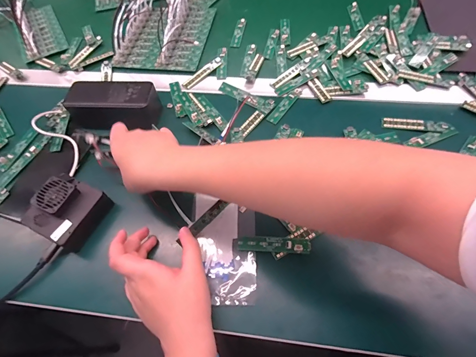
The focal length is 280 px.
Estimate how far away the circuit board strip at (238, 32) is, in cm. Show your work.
Edges: (243, 17), (234, 47)
Real size ≈ 6.1 cm
Size in the image = √((243 - 234)² + (47 - 17)²) = 31 px
Distance = focal length × real size / size in the image = 280 × 6.1 / 31 = 55.1 cm
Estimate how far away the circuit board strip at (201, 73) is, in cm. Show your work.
Edges: (183, 89), (221, 59)
Real size ≈ 8.5 cm
Size in the image = √((221 - 183)² + (89 - 59)²) = 48 px
Distance = focal length × real size / size in the image = 280 × 8.5 / 48 = 49.6 cm
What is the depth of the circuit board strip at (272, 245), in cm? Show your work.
Edges: (233, 243), (311, 246)
Real size ≈ 9.2 cm
Size in the image = √((311 - 233)² + (246 - 243)²) = 78 px
Distance = focal length × real size / size in the image = 280 × 9.2 / 78 = 33.0 cm
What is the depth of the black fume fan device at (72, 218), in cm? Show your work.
Edges: (35, 192), (95, 227)
Real size ≈ 8.7 cm
Size in the image = √((95 - 35)² + (227 - 192)²) = 69 px
Distance = focal length × real size / size in the image = 280 × 8.7 / 69 = 35.3 cm
